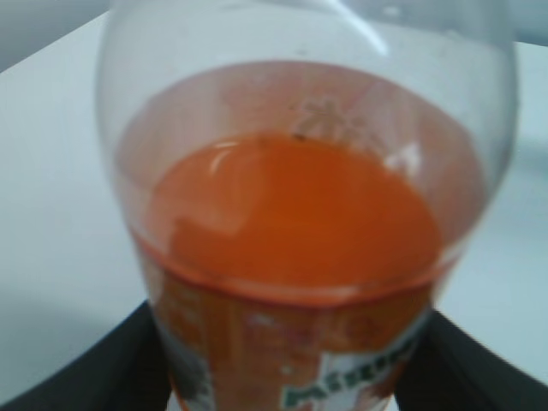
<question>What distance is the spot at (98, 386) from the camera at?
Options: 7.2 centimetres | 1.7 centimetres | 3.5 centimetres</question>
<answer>7.2 centimetres</answer>
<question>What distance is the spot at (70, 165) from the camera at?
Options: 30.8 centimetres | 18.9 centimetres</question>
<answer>30.8 centimetres</answer>
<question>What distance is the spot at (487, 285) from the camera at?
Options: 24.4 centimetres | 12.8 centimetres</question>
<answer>24.4 centimetres</answer>
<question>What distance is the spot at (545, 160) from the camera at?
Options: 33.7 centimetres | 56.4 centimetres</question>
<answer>33.7 centimetres</answer>
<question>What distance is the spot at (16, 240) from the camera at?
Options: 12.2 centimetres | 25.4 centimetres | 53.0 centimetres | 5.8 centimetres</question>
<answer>25.4 centimetres</answer>
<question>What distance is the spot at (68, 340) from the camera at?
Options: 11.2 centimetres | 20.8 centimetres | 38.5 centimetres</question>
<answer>20.8 centimetres</answer>
